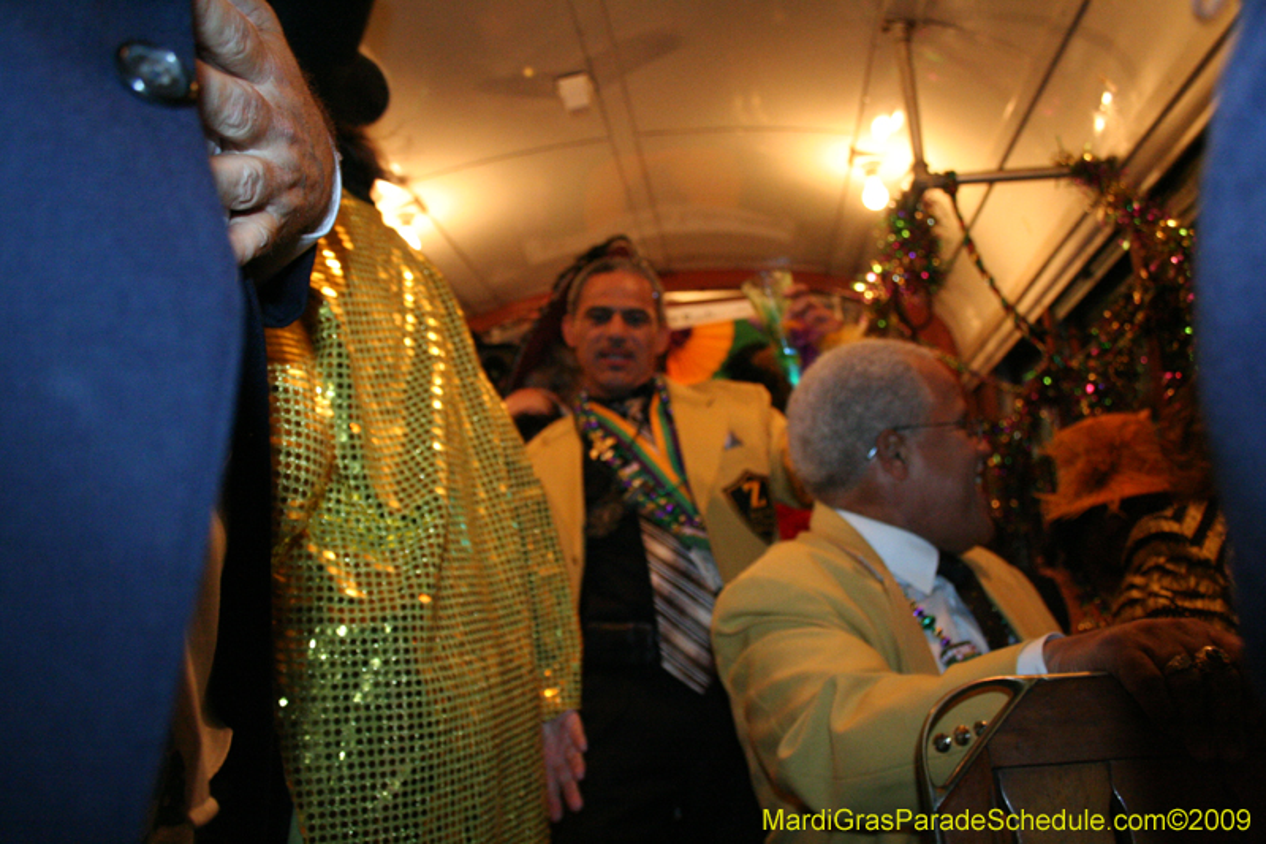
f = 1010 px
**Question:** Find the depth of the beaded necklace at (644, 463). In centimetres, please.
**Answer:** 146.7 centimetres.

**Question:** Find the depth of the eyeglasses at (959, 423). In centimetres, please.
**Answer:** 119.0 centimetres.

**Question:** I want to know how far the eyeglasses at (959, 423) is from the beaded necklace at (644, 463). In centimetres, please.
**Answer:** 46.5 centimetres.

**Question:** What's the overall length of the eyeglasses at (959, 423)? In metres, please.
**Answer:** 0.150 metres.

